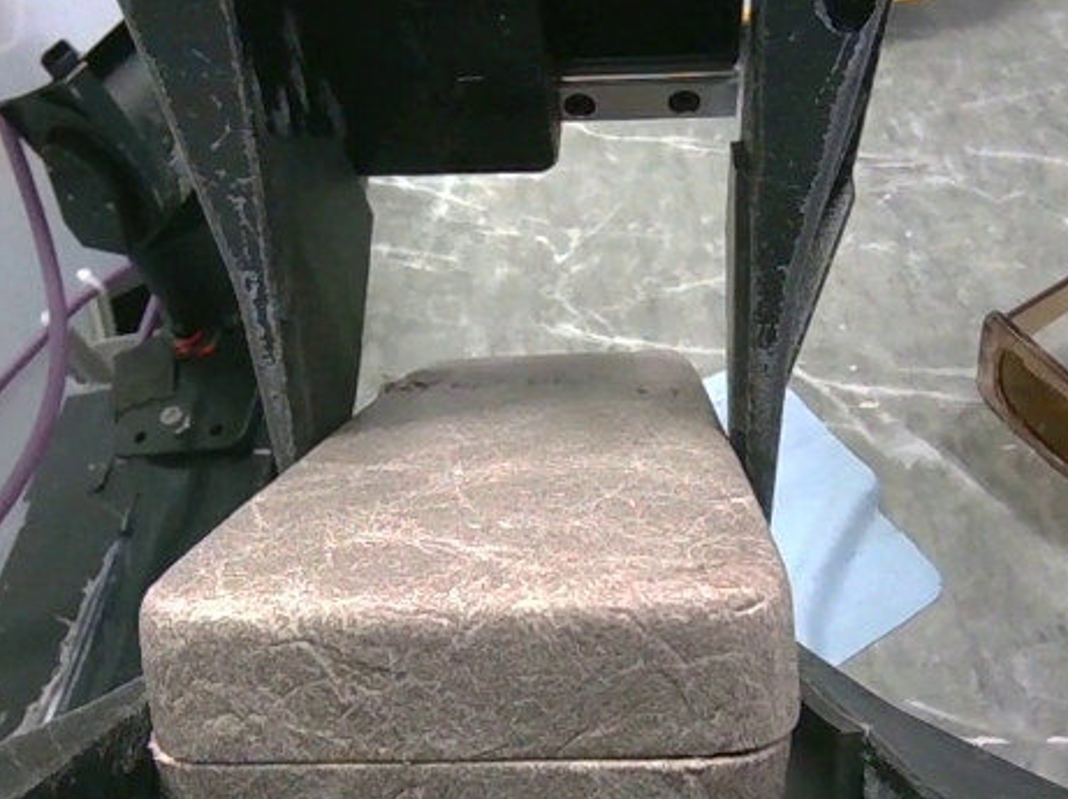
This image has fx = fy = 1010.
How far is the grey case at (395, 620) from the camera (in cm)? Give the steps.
True size ≈ 6.1 cm
Endpoints: (142, 620), (791, 620)
Size in pixels = 791 - 142 = 649 px
Distance from the camera = focal length · true size / size in pixels = 1010 · 6.1 / 649 = 9.5 cm
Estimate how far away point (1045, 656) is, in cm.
31.4
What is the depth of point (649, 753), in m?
0.094
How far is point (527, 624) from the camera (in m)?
0.092
